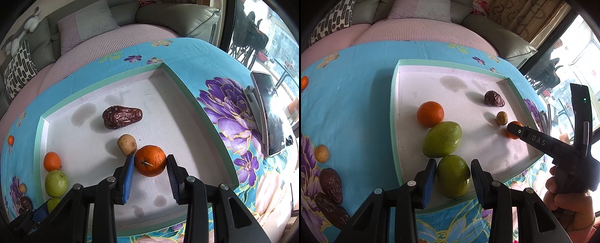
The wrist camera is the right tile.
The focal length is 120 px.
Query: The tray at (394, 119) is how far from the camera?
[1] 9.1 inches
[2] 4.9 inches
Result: 2
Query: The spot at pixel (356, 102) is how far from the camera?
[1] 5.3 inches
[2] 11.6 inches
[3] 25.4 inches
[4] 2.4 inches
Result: 1
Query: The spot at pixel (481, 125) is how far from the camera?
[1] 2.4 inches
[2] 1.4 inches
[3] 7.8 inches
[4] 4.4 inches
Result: 3
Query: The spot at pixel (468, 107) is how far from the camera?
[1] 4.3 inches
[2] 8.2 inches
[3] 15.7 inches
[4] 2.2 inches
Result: 2
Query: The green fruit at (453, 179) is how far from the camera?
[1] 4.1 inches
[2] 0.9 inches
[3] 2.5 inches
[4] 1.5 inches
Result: 1
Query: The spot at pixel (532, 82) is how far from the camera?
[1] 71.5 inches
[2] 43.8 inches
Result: 2
